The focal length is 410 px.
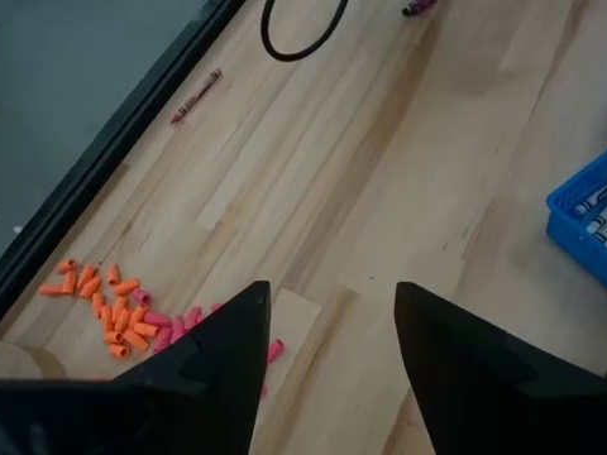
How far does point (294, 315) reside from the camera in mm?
363

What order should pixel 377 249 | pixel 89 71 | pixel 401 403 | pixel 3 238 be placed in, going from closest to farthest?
pixel 401 403, pixel 377 249, pixel 3 238, pixel 89 71

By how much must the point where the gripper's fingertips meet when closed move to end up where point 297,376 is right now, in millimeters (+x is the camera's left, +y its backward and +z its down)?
(14, -231, 104)

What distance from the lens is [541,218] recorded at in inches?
14.02

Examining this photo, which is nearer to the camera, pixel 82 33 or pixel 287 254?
pixel 287 254

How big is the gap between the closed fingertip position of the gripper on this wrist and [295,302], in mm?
263

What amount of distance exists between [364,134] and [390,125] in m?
0.028

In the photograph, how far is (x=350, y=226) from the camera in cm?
38.8

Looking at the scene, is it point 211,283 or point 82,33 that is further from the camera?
point 82,33

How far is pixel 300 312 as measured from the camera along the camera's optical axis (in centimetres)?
36.3

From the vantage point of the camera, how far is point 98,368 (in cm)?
37.5

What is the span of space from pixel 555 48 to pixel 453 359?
0.474 m

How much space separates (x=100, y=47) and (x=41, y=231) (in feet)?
6.231

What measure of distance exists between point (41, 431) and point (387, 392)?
12.68 inches

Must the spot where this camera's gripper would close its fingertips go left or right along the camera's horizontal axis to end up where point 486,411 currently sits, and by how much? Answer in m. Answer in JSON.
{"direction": "right", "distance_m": 0.021}

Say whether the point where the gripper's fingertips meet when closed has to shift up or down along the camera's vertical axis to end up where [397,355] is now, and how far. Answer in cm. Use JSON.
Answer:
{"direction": "down", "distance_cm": 8.4}

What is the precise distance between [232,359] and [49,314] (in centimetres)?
42.9

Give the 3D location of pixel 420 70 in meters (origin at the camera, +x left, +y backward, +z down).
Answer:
(-0.128, -0.451, -0.173)

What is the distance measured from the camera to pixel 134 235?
1.416ft

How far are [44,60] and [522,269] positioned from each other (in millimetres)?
2384

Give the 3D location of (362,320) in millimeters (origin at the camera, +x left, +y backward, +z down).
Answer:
(-50, -350, 79)

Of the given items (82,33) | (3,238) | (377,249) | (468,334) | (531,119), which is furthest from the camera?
(82,33)

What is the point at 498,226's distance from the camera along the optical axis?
1.183 ft

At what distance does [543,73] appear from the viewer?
418 millimetres

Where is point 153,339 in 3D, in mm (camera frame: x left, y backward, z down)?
(138, -374, 103)

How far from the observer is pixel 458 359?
2.88 inches

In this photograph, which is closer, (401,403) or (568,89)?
(401,403)
